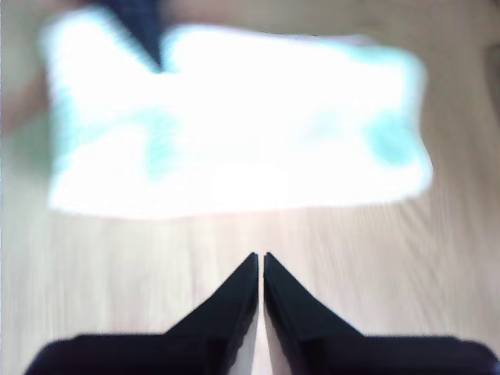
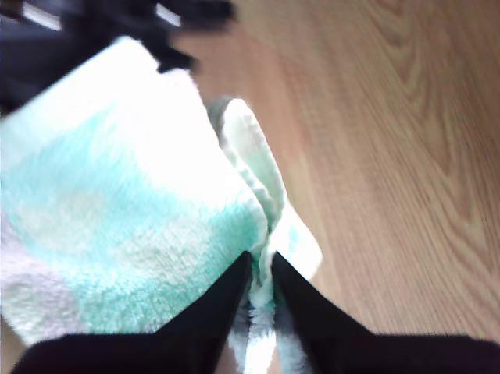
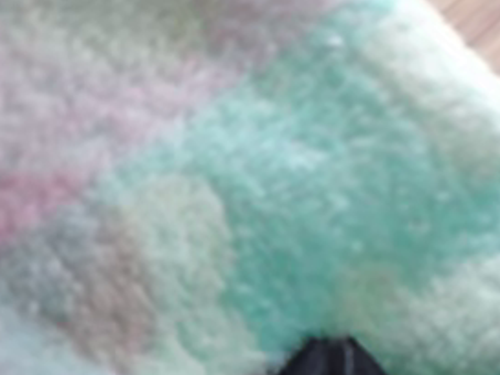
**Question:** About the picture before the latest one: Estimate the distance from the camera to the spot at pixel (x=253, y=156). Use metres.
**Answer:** 0.185

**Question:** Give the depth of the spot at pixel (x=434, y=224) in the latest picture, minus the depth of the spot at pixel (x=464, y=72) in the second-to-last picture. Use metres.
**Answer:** -0.142

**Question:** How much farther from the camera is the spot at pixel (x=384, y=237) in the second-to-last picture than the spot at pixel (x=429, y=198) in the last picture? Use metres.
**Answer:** 0.081

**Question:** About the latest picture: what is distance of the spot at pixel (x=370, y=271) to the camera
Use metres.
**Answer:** 0.134

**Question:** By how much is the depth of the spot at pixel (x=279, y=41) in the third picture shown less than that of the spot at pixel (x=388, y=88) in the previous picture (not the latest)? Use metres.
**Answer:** 0.108

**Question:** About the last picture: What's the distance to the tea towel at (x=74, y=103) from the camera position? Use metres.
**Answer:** 0.135

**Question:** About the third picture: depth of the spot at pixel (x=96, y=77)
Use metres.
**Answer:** 0.137

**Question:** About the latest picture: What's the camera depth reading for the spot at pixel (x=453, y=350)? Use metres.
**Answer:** 0.131

